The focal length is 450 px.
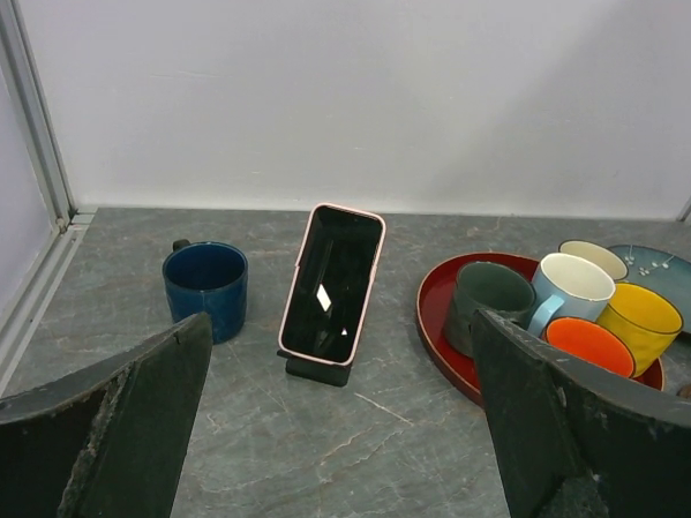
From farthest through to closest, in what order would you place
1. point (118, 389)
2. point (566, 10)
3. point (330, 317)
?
point (566, 10), point (330, 317), point (118, 389)

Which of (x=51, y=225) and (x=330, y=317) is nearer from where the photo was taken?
(x=330, y=317)

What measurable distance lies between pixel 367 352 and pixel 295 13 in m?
0.462

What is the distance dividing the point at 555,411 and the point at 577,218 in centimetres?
87.9

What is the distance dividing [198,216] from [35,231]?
0.230 meters

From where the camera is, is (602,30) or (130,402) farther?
(602,30)

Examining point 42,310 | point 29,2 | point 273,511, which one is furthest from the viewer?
point 29,2

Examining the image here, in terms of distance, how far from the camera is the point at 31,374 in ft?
1.482

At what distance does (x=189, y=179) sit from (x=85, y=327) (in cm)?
30.5

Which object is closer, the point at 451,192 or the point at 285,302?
the point at 285,302

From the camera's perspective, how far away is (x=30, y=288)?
22.40 inches

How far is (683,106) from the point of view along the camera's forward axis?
79.7 centimetres

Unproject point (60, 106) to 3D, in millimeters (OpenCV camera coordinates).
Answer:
(-404, -216, 636)

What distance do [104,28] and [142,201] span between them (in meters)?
0.257

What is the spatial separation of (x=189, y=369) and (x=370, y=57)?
0.634m

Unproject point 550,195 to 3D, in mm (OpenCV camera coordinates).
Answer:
(394, -122, 866)

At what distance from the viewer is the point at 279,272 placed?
2.056 ft

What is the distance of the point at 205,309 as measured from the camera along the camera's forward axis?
46.9 centimetres

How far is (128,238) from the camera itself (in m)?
0.650

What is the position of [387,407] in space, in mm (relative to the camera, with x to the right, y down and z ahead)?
(43, 156, 471)

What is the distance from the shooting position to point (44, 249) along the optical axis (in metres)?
0.648

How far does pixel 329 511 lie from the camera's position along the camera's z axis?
15.02 inches

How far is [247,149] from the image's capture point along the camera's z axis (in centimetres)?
71.7
